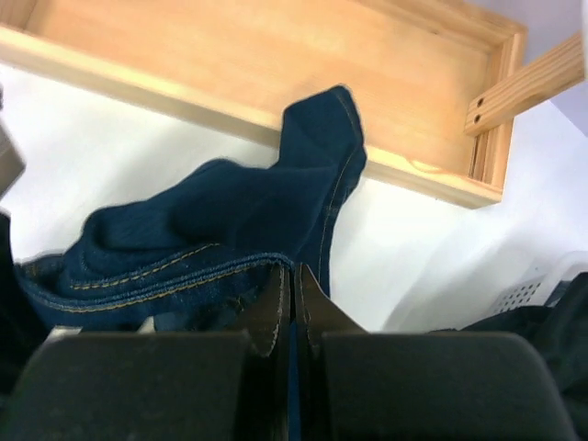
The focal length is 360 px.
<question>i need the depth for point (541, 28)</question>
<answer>Depth: 0.447 meters.</answer>
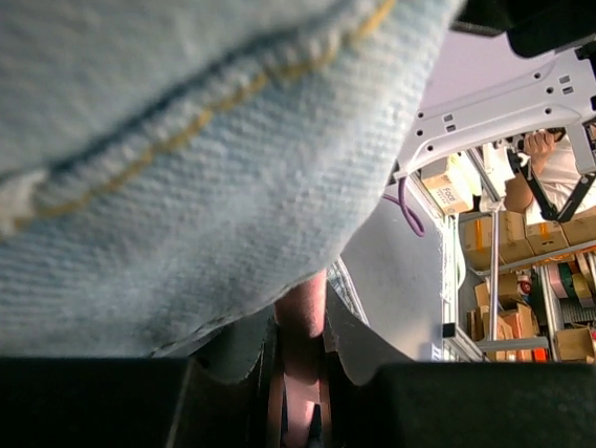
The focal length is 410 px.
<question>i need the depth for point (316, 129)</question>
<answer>Depth: 0.064 meters.</answer>
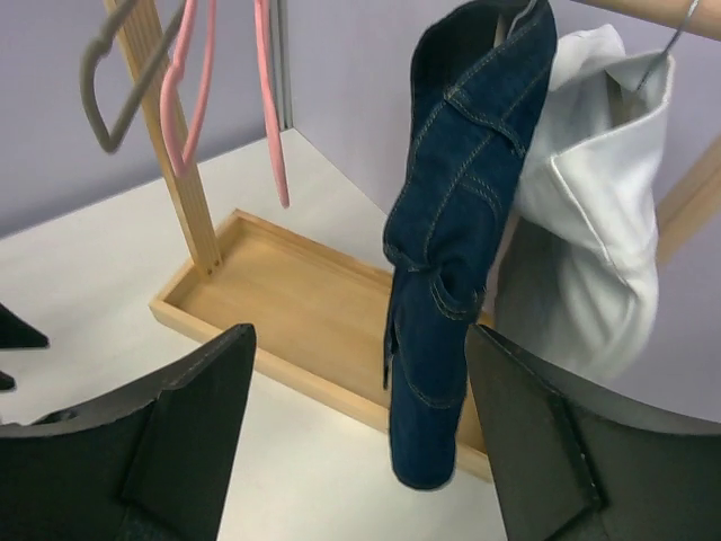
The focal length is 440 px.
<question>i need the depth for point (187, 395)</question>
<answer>Depth: 0.093 meters.</answer>
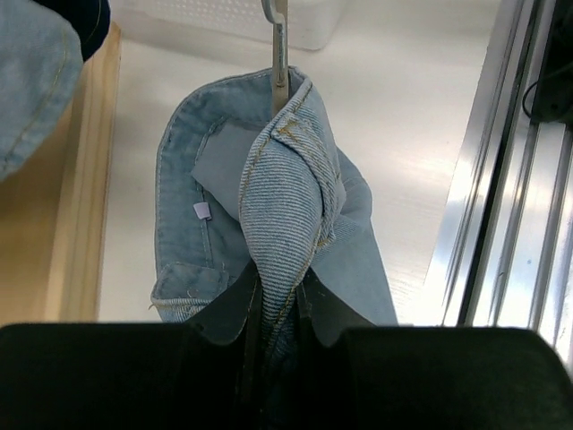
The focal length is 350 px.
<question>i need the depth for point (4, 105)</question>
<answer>Depth: 0.200 meters.</answer>
